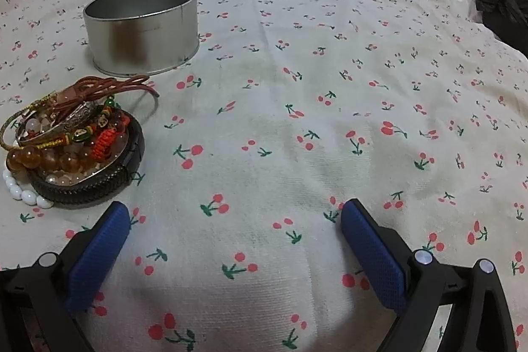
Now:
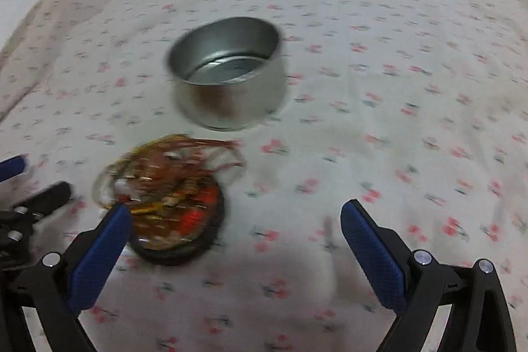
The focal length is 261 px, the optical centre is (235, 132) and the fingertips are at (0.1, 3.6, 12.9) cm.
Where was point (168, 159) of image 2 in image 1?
[80, 94]
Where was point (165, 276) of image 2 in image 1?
[80, 217]
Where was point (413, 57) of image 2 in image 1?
[319, 19]
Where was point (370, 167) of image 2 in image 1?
[288, 92]
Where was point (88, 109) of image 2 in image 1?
[0, 81]
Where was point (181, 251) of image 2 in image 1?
[95, 184]
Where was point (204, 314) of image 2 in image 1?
[133, 254]
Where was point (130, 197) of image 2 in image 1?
[35, 131]
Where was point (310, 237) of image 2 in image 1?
[235, 155]
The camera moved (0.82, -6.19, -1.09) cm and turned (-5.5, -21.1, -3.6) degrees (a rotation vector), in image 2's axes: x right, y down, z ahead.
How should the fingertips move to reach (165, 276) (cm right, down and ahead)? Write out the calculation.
In image 1: (80, 217)
Lens distortion: too large to triangulate
Estimated depth ≈ 13.6 cm
Right of the camera ≈ -4.2 cm
Down from the camera ≈ 8.6 cm
From the fingertips = (right, down, depth) − fingertips = (-4.2, 8.6, 13.6) − (0.1, 3.6, 12.9) = (-4.3, 5.0, 0.7) cm
Would the fingertips close on that exact spot? no
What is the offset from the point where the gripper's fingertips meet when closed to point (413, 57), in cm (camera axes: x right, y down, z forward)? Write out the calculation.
In image 1: (319, 19)
Lens distortion: large, but it has little effect on this depth
Without the rotation = (319, 19) rotated by (5.5, 21.1, 3.6) degrees = (466, -33)
Parallax in y = -33 − 57 = -90 px
Pixels from centre = -33 − 132 = -165 px
Depth = (focal length × move down − pixels from centre × move ahead) / parallax = (261 × (-6.19) − (-165) × (-1.09)) / (-90) = (-1615.59 − 179.85) / (-90) = -1795.44 / (-90) = 19.9 cm
Right of the camera ≈ 17.1 cm
Down from the camera ≈ -7.3 cm
From the fingertips = (right, down, depth) − fingertips = (17.1, -7.3, 19.9) − (0.1, 3.6, 12.9) = (17.0, -10.9, 7.0) cm
Would the fingertips close on that exact spot? no
